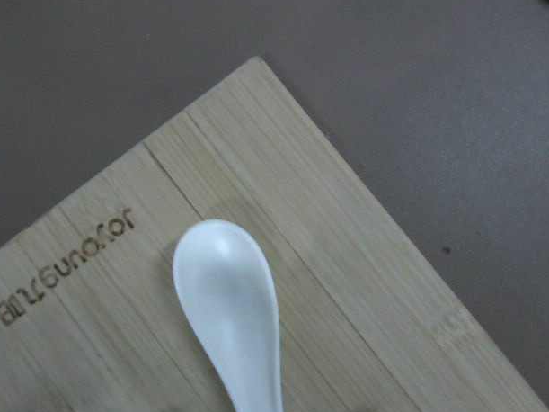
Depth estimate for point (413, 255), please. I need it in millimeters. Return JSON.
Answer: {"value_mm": 175}
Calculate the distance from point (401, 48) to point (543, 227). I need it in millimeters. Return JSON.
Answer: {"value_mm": 106}
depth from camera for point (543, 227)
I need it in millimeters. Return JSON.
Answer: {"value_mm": 190}
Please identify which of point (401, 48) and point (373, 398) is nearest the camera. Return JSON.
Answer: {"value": "point (373, 398)"}
